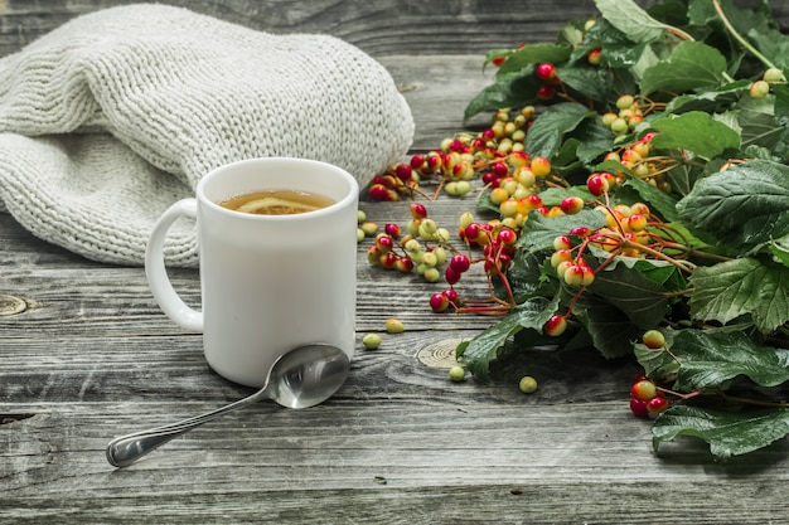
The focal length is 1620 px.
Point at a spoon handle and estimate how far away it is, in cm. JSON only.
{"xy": [164, 434], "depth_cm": 77.2}
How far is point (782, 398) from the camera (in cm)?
82.4
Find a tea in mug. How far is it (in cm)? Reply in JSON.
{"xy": [276, 203], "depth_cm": 83.8}
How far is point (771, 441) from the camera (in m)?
0.777
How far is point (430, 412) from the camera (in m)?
0.816
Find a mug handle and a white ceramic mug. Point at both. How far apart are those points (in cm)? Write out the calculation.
Mug handle: pixel (160, 270), depth: about 85.4 cm
White ceramic mug: pixel (266, 266), depth: about 79.3 cm
Gap in the image plane: about 6.1 cm
Depth gap = 85.4 - 79.3 = 6.1 cm
Straight-line distance = sqrt(gap in the image plane^2 + depth gap^2) = sqrt(6.1^2 + 6.1^2) = 8.6 cm
